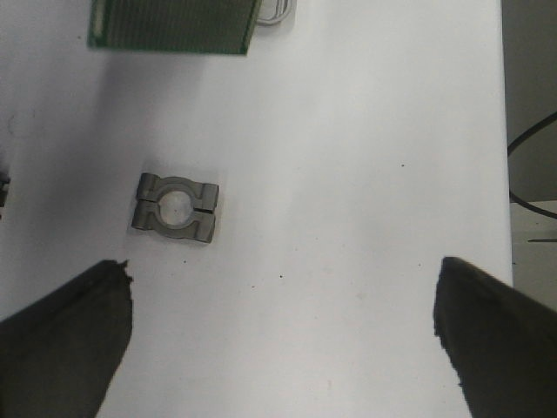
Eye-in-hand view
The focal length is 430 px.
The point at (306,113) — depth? 32.0 centimeters
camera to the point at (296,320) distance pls 28.2 centimeters
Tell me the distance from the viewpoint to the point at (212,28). 19.8 centimeters
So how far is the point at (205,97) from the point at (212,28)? 12.0 centimeters
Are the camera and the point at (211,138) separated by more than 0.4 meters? No
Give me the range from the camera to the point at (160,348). 26.9 centimeters
